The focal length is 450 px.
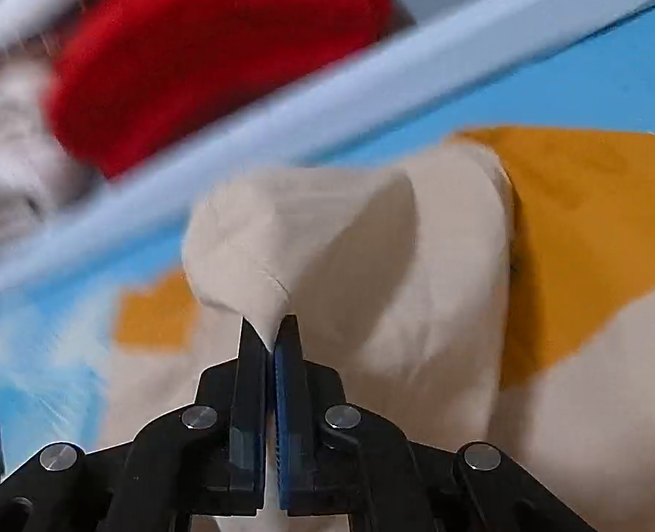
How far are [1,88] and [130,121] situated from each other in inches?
11.86

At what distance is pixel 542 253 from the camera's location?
0.291 m

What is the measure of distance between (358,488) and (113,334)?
0.457m

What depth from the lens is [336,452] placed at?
0.268 ft

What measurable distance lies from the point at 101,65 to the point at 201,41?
151mm

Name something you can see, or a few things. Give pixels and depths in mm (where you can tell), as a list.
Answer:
- blue patterned bed cover (654, 47)
- folded red blanket (219, 40): 533 mm

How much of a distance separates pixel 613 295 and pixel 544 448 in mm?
102

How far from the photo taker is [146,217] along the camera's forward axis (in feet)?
1.933

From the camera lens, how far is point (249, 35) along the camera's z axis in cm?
53.1

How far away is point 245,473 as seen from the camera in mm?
74

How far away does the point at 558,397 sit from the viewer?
0.239 m

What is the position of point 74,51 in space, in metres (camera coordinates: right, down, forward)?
(-0.367, -0.308, 0.537)

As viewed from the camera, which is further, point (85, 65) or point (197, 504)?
point (85, 65)

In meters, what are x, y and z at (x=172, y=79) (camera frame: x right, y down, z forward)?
(-0.216, -0.262, 0.579)

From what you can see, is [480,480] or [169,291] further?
[169,291]

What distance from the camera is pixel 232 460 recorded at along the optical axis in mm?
75

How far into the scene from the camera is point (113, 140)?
0.655 m
